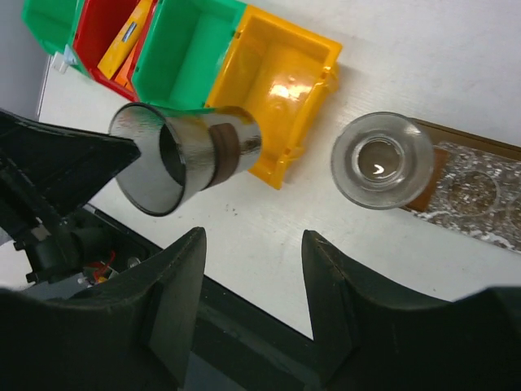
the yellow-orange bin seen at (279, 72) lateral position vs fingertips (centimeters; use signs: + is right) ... 3.1
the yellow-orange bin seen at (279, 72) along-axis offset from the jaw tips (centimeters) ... 31.6
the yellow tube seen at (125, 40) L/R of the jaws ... left
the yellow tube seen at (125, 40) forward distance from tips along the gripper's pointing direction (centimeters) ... 39.3
